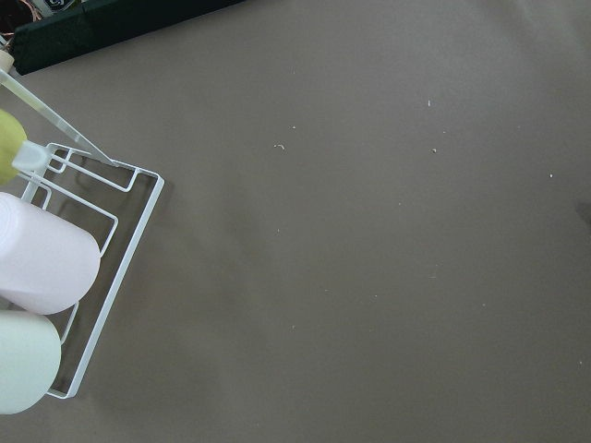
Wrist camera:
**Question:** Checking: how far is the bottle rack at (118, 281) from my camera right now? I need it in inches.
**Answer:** 16.8 in.

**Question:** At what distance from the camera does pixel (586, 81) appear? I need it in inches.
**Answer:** 18.2 in.

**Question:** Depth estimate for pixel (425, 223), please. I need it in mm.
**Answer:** 430 mm.

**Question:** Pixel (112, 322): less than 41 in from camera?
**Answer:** Yes.

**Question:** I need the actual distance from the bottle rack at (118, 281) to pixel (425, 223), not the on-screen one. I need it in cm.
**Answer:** 31.1 cm.

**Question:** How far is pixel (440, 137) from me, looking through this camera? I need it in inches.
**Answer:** 17.9 in.

